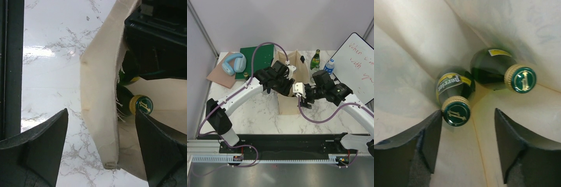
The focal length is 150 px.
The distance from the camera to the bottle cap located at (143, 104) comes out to 18.1 centimetres.
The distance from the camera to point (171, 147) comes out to 6.9 centimetres.
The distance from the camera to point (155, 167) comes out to 9.4 centimetres.
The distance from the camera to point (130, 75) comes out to 25.1 centimetres.
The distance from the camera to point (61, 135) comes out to 12.8 centimetres.
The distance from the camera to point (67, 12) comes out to 35.4 centimetres.
